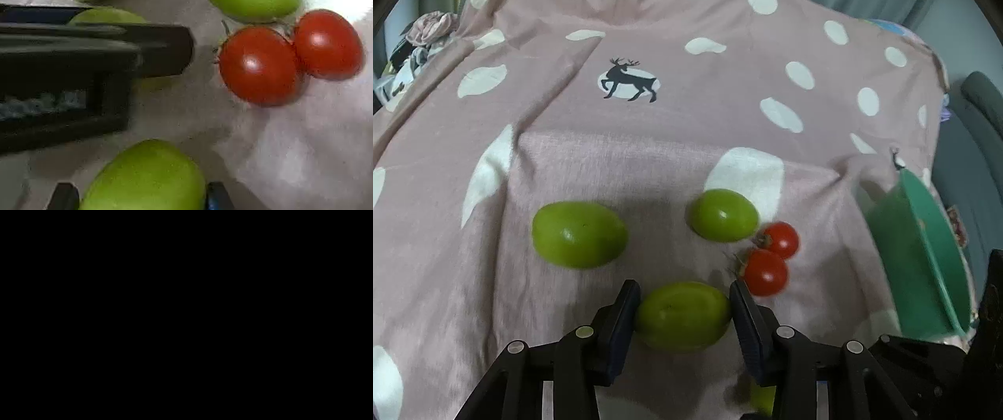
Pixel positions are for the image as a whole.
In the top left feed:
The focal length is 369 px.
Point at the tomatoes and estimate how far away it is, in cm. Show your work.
Position in the image: (287, 57)
Edge pixels: (242, 28), (276, 106)
Span in pixels = √((276 - 242)² + (106 - 28)²) = 85 px
Actual span ≈ 3.2 cm
Depth = focal length × actual span / span in pixels = 369 × 3.2 / 85 = 13.9 cm
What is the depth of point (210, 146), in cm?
13.9
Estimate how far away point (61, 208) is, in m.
0.102
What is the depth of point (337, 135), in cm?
12.7
